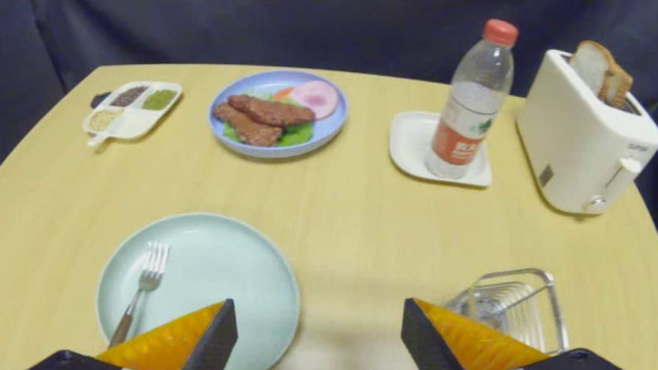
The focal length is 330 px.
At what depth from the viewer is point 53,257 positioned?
29.4cm

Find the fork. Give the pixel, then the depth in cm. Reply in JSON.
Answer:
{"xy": [147, 282], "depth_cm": 28.7}

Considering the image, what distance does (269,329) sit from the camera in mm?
268

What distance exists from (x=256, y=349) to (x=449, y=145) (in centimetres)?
32.4

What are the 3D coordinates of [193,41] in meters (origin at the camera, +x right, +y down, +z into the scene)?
(-0.317, -0.380, 0.647)

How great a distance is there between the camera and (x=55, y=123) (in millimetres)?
466

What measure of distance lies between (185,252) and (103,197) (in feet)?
0.57

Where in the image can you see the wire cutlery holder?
(514, 307)

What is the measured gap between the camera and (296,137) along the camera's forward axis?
45.4 cm

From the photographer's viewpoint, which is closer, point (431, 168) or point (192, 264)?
point (192, 264)

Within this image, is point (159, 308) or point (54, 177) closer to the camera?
point (159, 308)

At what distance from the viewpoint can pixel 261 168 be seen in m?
0.42

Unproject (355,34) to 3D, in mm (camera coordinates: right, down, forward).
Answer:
(58, -358, 615)

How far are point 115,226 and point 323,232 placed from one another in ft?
0.84

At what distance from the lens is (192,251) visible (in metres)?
0.32

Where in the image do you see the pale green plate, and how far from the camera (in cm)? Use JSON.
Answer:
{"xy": [231, 271], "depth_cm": 31.0}

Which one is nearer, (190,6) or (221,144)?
(221,144)

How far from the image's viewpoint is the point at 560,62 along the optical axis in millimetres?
337

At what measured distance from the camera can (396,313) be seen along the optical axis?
29.3 centimetres

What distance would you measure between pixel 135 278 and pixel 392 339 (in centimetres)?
26.7
